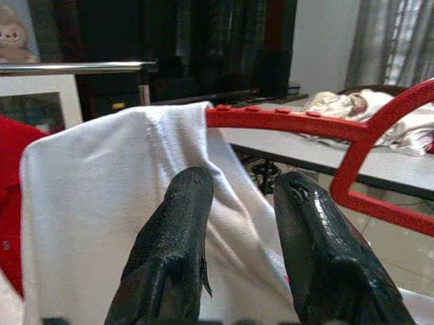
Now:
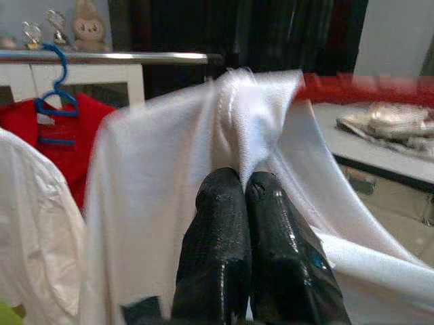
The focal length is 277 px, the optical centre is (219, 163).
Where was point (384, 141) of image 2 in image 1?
[319, 137]
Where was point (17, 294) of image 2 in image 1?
out of view
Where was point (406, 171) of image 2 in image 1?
[337, 165]
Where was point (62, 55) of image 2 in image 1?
out of view
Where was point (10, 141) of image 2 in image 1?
out of view
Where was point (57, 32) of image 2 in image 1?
out of view
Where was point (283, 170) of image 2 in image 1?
hidden
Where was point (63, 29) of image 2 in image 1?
out of view
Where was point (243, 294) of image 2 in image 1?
on the gripper
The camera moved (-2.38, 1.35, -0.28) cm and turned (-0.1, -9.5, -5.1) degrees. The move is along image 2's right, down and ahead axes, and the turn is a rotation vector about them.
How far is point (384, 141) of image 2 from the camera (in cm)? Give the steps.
Same point in image 1: (319, 137)
Lens distortion: small
With the camera's turn undone = (319, 137) rotated by (0.1, 9.5, 5.1) degrees = (377, 146)
Disparity in x = 377 - 384 = -7 px, too small to triangulate
Depth ≈ 70.2 cm
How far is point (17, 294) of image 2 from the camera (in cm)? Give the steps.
Same point in image 1: out of view, so can't triangulate
Depth ≈ 47.6 cm
